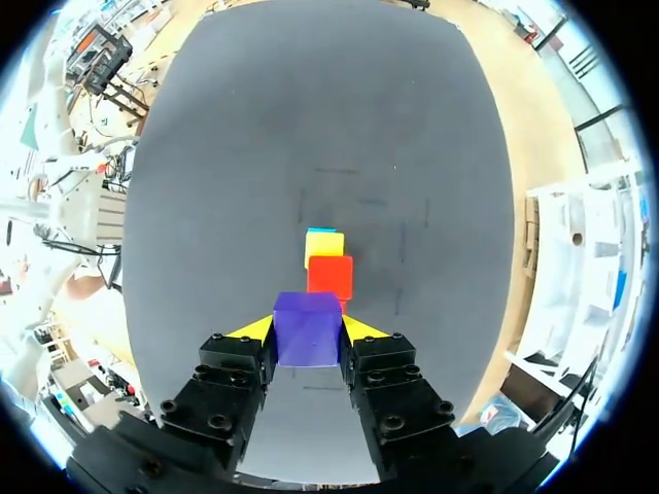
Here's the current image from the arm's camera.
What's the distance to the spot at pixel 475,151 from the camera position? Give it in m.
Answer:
Around 0.246 m.
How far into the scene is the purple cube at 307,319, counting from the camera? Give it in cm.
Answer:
Around 9.3 cm.
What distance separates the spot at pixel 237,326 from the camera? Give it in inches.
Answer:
Around 10.6 in.
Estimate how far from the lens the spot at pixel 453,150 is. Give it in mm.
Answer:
Around 250 mm.
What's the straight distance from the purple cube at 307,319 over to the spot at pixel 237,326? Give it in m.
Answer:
Around 0.220 m.
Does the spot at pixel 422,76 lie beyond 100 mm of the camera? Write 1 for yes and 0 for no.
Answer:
1
